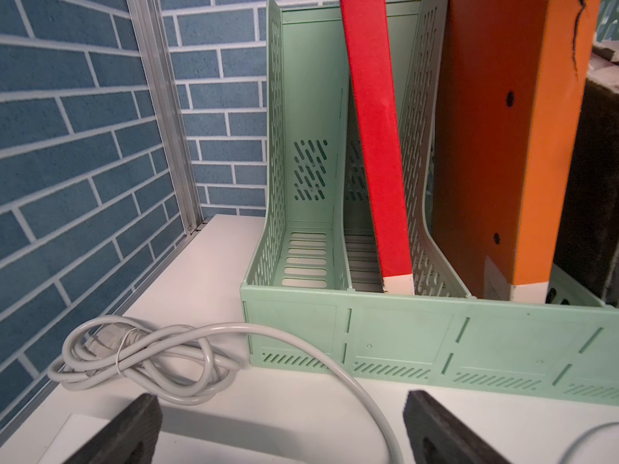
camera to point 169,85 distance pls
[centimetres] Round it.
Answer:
43 centimetres
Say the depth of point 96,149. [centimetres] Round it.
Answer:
31 centimetres
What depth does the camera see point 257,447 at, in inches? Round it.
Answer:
7 inches
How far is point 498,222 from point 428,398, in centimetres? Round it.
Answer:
15 centimetres
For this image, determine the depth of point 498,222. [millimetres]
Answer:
196 millimetres
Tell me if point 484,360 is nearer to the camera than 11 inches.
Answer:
Yes
